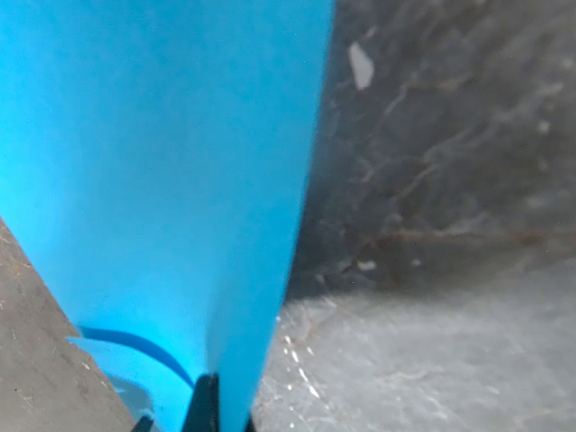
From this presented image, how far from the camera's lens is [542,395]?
0.300 feet

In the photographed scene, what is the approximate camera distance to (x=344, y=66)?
0.066m

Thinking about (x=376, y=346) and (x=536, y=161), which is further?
(x=376, y=346)

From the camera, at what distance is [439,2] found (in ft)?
0.188

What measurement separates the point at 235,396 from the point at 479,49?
0.248 ft

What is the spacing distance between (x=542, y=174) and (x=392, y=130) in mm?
22

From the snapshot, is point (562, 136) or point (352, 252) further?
point (352, 252)

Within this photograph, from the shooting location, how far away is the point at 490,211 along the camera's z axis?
0.073 m

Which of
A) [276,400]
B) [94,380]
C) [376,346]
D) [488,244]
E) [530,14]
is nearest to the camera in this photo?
[530,14]

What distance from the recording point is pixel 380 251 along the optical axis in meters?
0.085

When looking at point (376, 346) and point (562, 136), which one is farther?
point (376, 346)

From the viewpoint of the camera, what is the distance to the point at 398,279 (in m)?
0.088

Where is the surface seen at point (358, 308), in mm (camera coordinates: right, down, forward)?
(15, 20, 97)

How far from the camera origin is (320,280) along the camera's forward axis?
3.78 inches

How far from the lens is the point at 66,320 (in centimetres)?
16.9

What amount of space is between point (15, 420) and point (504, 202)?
1.399 feet

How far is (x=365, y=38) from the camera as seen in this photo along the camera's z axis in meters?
0.063

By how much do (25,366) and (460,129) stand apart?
0.278 m

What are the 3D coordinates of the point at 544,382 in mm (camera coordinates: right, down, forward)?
(49, 30, 90)

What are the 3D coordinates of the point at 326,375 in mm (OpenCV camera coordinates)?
(9, 41, 115)

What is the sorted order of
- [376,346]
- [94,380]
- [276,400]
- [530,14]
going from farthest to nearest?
[94,380] → [276,400] → [376,346] → [530,14]

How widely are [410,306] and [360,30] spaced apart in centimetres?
5.6
